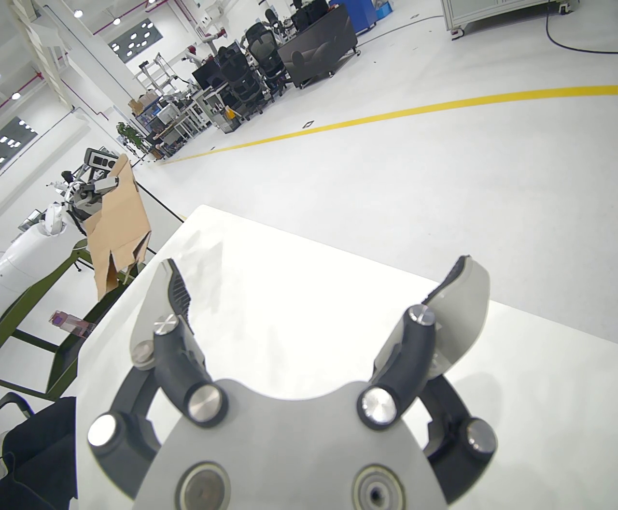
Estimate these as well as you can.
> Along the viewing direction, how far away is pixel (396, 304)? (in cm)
25.0 centimeters
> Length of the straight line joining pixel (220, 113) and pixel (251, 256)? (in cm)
357.8 centimeters
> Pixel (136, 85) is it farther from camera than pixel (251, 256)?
yes
